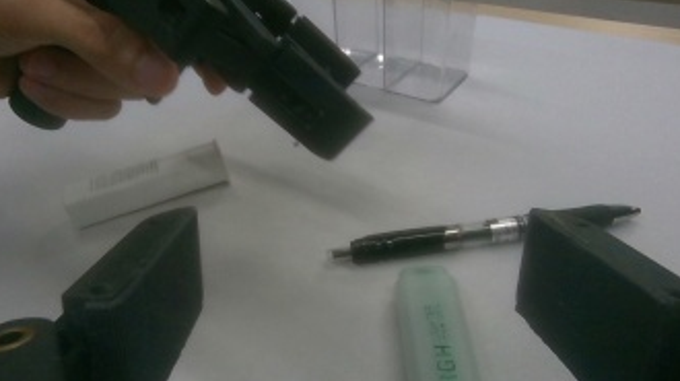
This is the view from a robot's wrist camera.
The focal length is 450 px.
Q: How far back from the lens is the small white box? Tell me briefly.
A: Depth: 24.6cm.
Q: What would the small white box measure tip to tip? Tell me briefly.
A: Approximately 8.7cm.
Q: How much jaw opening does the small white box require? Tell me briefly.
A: 2.4cm or so.
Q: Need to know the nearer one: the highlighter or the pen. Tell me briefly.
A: the highlighter
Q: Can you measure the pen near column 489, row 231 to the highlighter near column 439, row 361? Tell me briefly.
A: Somewhere around 8.2cm.
